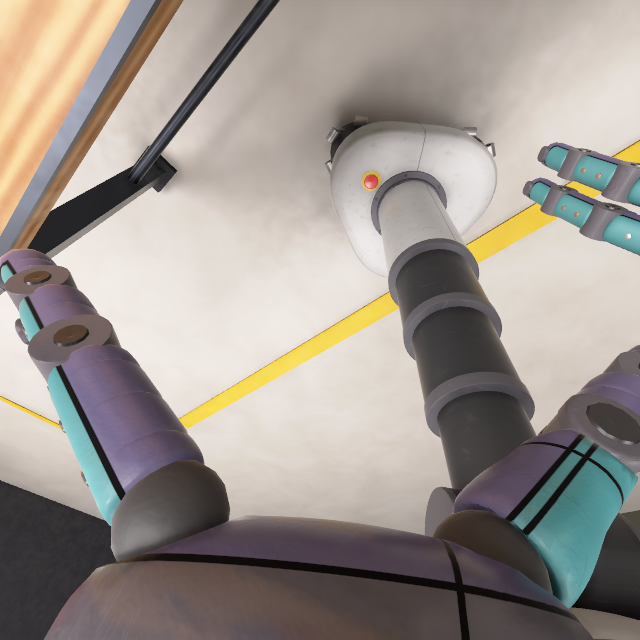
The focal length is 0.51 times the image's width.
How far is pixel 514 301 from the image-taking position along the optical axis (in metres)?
1.320

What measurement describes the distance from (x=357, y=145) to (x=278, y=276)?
2.105 ft

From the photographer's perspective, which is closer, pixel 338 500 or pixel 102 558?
pixel 338 500

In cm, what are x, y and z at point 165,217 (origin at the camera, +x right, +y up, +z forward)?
(-55.0, 36.5, 120.6)

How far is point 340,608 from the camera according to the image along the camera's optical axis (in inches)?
1.06

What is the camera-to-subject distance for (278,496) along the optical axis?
2560mm

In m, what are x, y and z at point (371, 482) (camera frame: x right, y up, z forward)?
(0.352, -1.111, 2.317)

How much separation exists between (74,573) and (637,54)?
442.4 cm

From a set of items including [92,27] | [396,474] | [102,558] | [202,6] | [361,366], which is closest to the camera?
[92,27]

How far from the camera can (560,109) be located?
3.029 feet

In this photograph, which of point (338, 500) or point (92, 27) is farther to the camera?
point (338, 500)

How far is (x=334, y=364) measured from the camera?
1615 mm

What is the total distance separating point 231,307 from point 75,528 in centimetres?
298.5

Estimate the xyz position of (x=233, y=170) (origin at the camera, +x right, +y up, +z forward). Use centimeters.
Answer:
(-27.8, 48.0, 108.7)

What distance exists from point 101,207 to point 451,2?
970 mm

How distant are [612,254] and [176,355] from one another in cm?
182.5

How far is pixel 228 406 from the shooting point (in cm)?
188.9

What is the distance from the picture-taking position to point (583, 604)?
23.2 centimetres

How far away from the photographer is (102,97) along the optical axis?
24.2cm

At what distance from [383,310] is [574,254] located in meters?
0.686

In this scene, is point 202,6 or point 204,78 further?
point 202,6

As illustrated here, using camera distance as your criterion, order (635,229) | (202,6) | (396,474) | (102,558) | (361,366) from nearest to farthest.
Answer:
(635,229)
(202,6)
(361,366)
(396,474)
(102,558)

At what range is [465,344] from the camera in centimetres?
39.5
